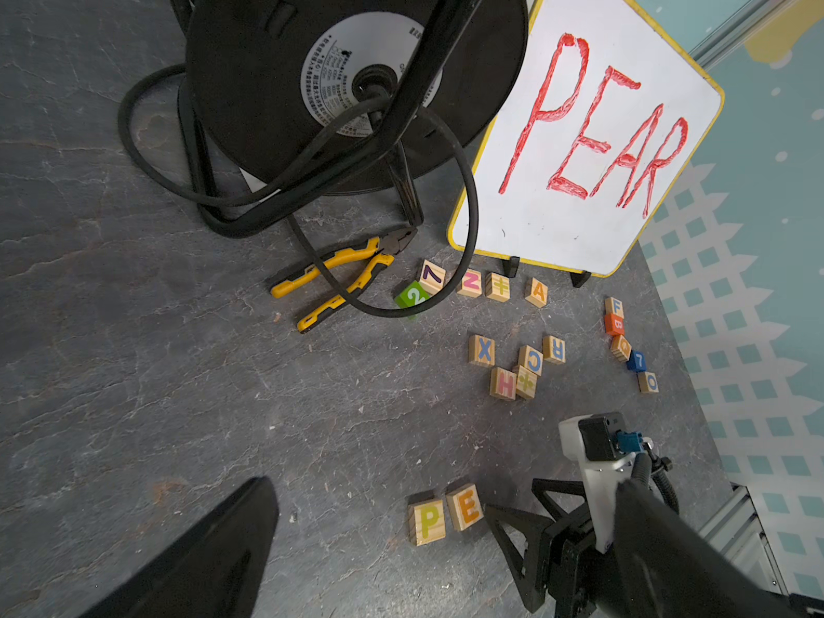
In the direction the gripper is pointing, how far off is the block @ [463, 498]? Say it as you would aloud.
sixteen centimetres

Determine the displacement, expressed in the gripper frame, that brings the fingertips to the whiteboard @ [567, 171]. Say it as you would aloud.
right by fifteen centimetres; up by three centimetres; forward by thirty-nine centimetres

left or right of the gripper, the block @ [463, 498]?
right

